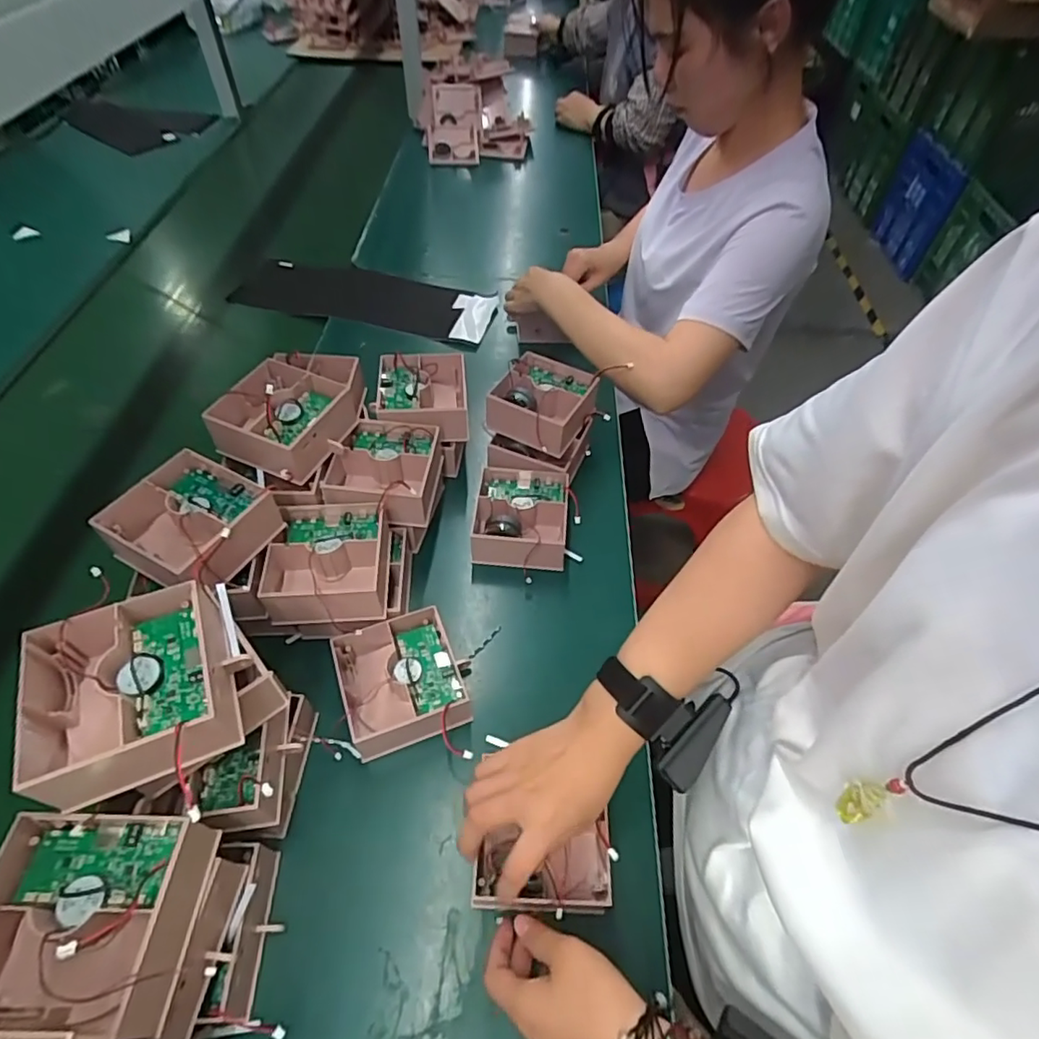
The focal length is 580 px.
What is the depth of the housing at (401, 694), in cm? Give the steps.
Edges: (377, 623), (418, 743)
Real span ~ 11.6 cm
Apparent span = sqrt((418 - 377)**2 + (743 - 623)**2) = 127 px
Distance from the camera = focal length * real span / apparent span = 580 * 11.6 / 127 = 53.0 cm
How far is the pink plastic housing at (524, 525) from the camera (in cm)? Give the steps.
Edges: (519, 469), (519, 568)
Real span ~ 11.3 cm
Apparent span = 568 - 469 = 99 px
Distance from the camera = focal length * real span / apparent span = 580 * 11.3 / 99 = 66.2 cm
